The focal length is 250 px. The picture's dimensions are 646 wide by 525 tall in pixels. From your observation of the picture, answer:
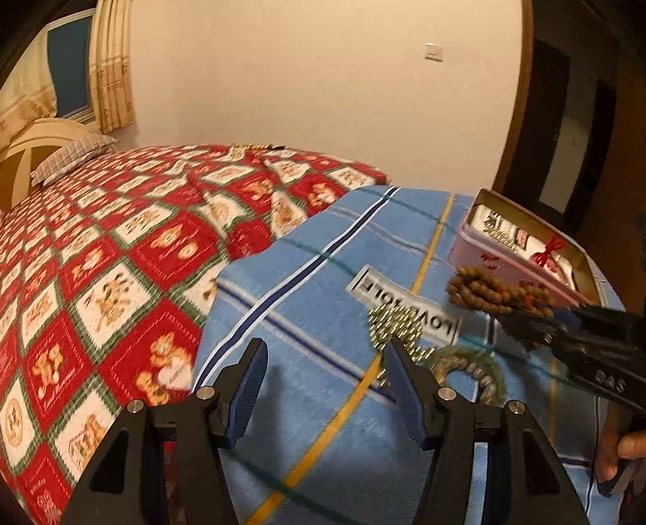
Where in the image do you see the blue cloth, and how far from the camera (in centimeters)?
(305,307), 16.3 centimeters

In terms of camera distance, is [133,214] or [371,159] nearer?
[133,214]

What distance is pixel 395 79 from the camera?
976mm

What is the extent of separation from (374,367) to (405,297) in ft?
0.24

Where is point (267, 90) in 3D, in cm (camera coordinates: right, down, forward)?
(-33.7, -104.9, 125.0)

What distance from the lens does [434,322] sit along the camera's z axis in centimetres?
17.8

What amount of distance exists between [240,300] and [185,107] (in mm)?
2126

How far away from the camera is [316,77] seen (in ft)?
3.66

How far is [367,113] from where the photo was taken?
3.781 feet

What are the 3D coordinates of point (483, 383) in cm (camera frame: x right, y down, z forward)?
(10.8, 7.9, 13.0)

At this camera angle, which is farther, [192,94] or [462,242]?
[192,94]

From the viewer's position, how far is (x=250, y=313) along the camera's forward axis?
5.97 inches

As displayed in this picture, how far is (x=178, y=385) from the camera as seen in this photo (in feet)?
0.46

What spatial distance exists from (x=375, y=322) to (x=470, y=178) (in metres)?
1.30

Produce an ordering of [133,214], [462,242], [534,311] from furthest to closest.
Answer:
[133,214] → [462,242] → [534,311]

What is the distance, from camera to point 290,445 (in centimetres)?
10.0

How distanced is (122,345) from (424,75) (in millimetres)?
1399

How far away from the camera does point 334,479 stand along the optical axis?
0.09 m

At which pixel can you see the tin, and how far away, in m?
(486, 250), 0.201 m

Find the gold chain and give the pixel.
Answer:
[398, 324]

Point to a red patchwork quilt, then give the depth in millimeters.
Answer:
(116, 250), 219 millimeters
